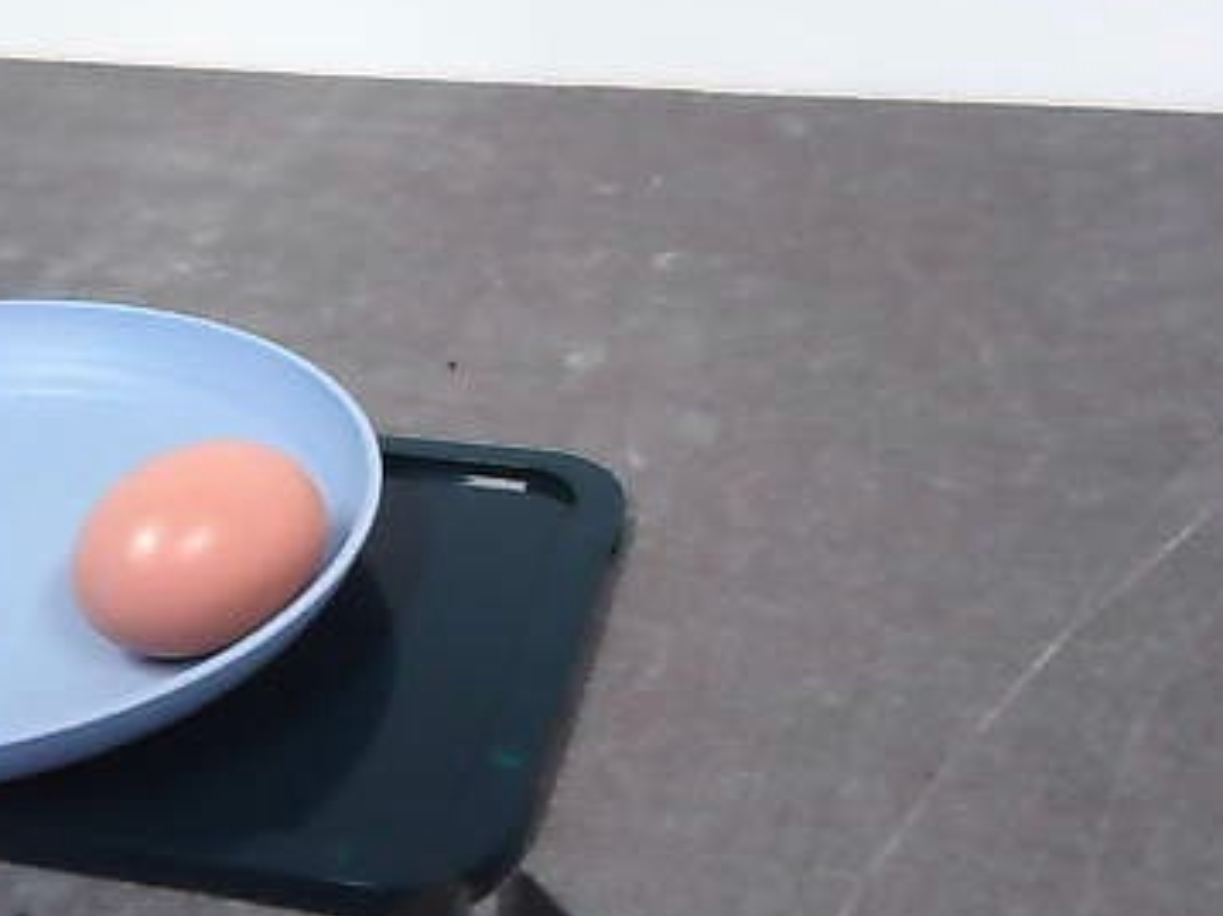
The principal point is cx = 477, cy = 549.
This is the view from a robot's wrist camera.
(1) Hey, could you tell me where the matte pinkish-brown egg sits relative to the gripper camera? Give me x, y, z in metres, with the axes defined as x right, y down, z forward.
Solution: -0.055, 0.000, 0.312
